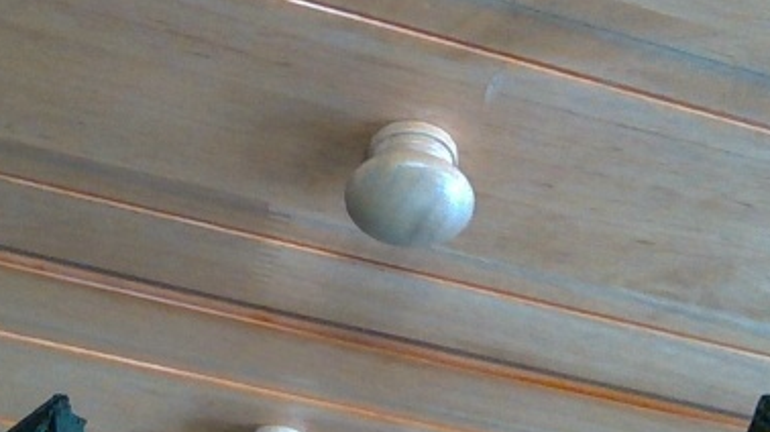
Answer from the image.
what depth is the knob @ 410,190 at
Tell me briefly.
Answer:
Somewhere near 15 centimeters.
